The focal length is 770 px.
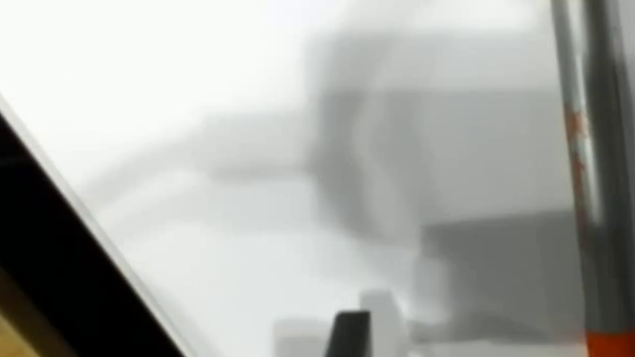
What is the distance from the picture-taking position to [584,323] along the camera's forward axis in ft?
0.556

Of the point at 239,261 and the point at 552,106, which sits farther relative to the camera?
the point at 239,261

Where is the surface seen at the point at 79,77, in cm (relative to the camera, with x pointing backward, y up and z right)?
(-17.9, 2.1, -5.1)

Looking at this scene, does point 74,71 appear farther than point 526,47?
Yes

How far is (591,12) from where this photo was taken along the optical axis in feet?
0.495

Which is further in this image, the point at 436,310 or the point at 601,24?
the point at 436,310

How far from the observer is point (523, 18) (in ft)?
0.515

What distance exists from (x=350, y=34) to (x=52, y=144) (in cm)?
7.2

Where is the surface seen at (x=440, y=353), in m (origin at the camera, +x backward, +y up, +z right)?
(-0.179, -0.041, 0.029)

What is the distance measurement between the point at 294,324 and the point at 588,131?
0.081 m

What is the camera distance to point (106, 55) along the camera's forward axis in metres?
0.177

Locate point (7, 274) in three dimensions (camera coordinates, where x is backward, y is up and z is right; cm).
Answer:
(-19.4, -2.3, -7.2)

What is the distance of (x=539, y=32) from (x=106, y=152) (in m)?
0.098

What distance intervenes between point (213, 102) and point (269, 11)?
2.3 cm

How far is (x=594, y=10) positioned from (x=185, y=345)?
0.121 meters

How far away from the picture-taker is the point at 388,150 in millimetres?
169

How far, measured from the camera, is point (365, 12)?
16.3cm

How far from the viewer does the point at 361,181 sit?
0.565 ft

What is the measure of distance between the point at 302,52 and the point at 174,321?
2.84 inches

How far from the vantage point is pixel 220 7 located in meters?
0.169

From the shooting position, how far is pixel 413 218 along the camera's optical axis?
17.2 cm
